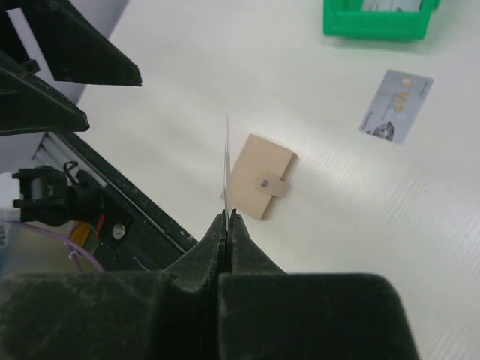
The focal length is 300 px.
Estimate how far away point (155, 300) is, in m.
0.04
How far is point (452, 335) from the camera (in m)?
0.29
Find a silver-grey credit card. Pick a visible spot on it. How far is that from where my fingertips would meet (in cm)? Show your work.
Where the fingertips would meet: at (230, 220), depth ≈ 14.9 cm
Silver-grey credit card: at (388, 119), depth ≈ 35.3 cm
Forward = object depth - fingertip depth = 35.3 - 14.9 = 20.4 cm
Right of the fingertips ≈ 18.4 cm
Down from the fingertips ≈ -9.5 cm
Distance = √(forward² + right² + down²) = √(20.4² + 18.4² + (-9.5)²) = 29.1 cm
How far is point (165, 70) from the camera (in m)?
0.55
